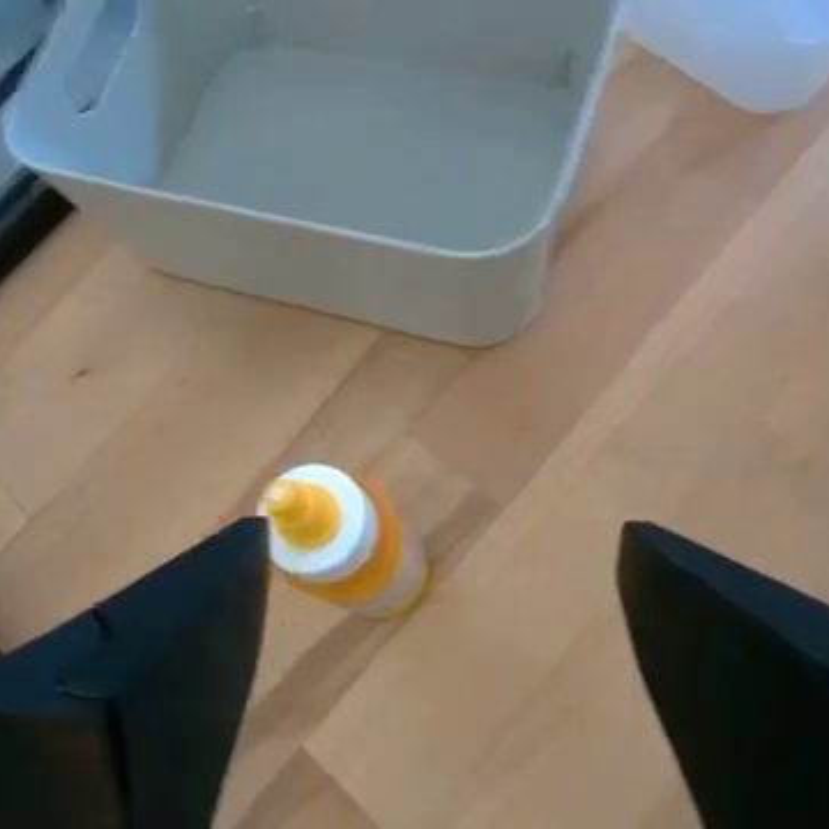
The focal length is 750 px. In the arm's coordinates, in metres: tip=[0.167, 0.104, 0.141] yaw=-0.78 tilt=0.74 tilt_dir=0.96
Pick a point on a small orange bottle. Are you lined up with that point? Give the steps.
Small orange bottle: at (348, 556)
Spot straight below the gripper: (478, 643)
Offset right in the picture ~ -0.026 m
Offset up in the picture ~ 0.012 m
Picture right, in the arm's axes = (cos(yaw), sin(yaw)) = (cos(-0.78), sin(-0.78)) = (0.711, -0.703)
Picture up, in the arm's axes = (-sin(yaw), cos(yaw)) = (0.703, 0.711)
Move = offset right * picture right + offset up * picture up = -0.026 * (0.711, -0.703) + 0.012 * (0.703, 0.711) = (-0.010, 0.027) m
New position = tip + move = (0.167, 0.104) + (-0.010, 0.027) = (0.157, 0.131) m
Length of the move = sqrt((-0.010)**2 + 0.027**2) = 0.029 m
Lined up (within 0.02 m)? 0.029 >= 0.02, so no
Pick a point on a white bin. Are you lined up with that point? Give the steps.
White bin: at (316, 148)
Spot straight below the gripper: (478, 643)
Offset right in the picture ~ -0.058 m
Offset up in the picture ~ 0.210 m
Picture right, in the arm's axes = (cos(yaw), sin(yaw)) = (cos(-0.78), sin(-0.78)) = (0.711, -0.703)
Picture up, in the arm's axes = (-sin(yaw), cos(yaw)) = (0.703, 0.711)
Move = offset right * picture right + offset up * picture up = -0.058 * (0.711, -0.703) + 0.210 * (0.703, 0.711) = (0.106, 0.190) m
New position = tip + move = (0.167, 0.104) + (0.106, 0.190) = (0.273, 0.294) m
Length of the move = sqrt(0.106**2 + 0.190**2) = 0.218 m
Lined up (within 0.02 m)? 0.218 >= 0.02, so no
